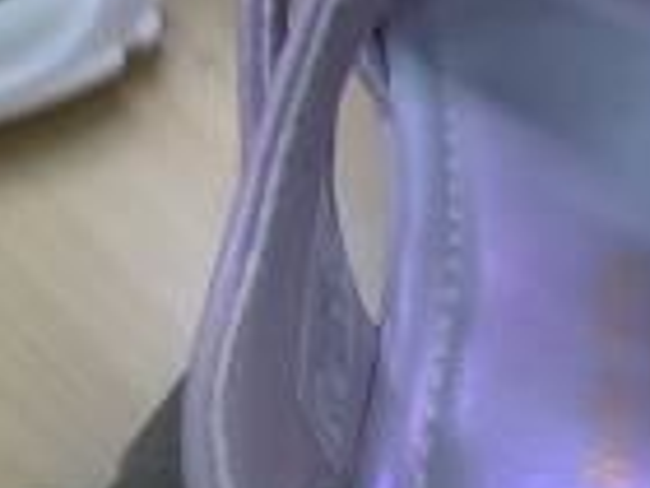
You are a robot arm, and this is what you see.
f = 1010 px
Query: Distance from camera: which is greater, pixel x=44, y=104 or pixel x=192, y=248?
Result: pixel x=44, y=104
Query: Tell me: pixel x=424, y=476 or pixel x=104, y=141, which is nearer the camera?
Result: pixel x=424, y=476
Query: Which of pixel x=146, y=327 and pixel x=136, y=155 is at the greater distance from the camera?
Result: pixel x=136, y=155
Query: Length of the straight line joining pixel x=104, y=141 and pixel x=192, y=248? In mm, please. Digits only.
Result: 39
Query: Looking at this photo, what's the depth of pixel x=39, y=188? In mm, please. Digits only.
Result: 211
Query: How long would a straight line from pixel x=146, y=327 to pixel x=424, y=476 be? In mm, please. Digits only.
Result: 98
